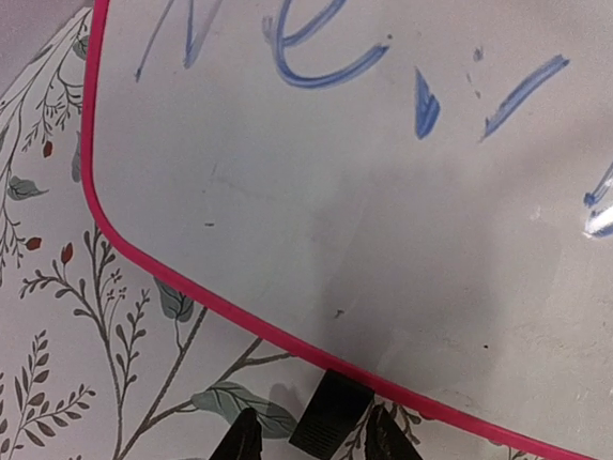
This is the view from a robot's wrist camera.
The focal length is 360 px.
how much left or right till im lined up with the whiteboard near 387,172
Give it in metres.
Roughly 0.015 m right.
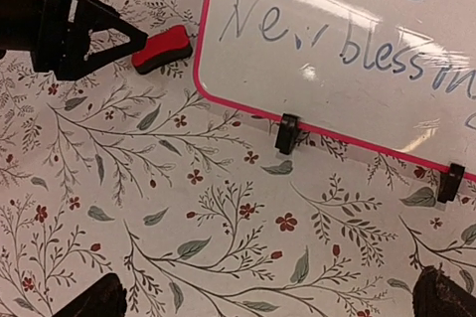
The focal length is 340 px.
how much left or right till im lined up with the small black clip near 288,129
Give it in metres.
Roughly 0.019 m right.
